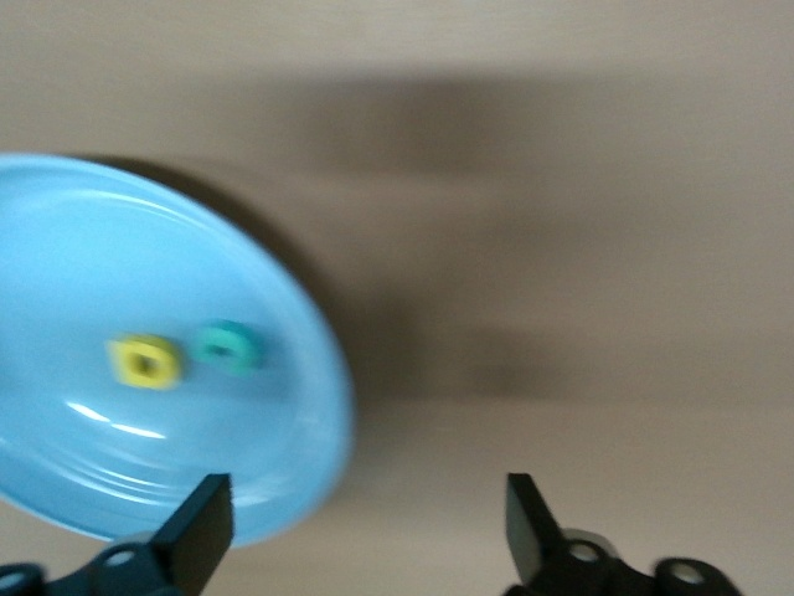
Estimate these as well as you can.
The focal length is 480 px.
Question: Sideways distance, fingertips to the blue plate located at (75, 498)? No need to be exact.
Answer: left by 16 centimeters

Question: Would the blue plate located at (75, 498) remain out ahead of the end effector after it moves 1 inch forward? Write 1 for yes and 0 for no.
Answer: 1

